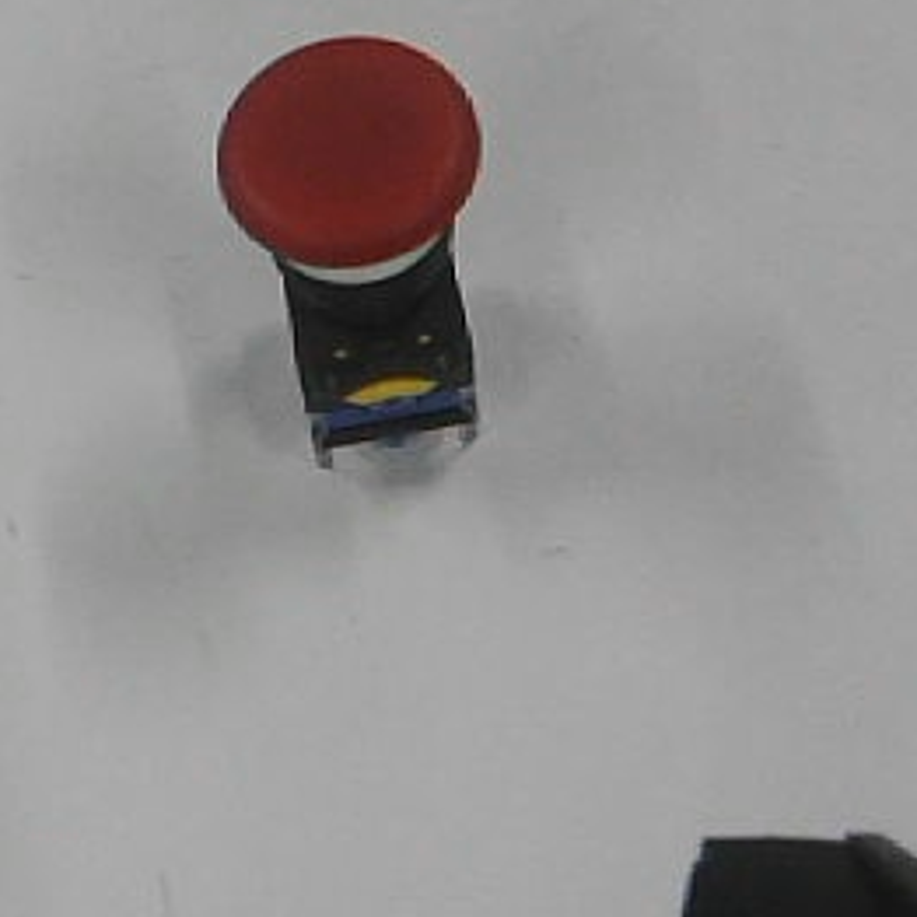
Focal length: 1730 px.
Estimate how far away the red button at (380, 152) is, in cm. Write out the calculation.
Actual span ≈ 3.8 cm
Endpoints: (218, 152), (477, 152)
Apparent span = 477 − 218 = 259 px
Distance = focal length × actual span ÷ apparent span = 1730 × 3.8 ÷ 259 = 25.4 cm
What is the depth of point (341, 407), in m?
0.283
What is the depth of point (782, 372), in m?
0.312
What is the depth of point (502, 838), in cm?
28.4
